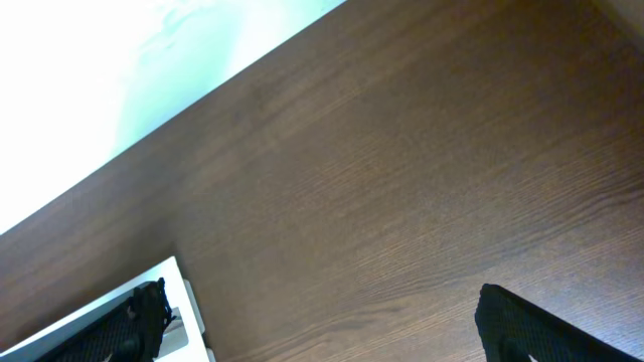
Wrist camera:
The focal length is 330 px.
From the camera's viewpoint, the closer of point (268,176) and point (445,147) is point (445,147).
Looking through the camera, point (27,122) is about 0.445 metres away.
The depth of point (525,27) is 0.412 metres.
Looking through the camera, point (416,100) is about 0.436 metres away.
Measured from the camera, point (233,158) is 0.504 metres away.
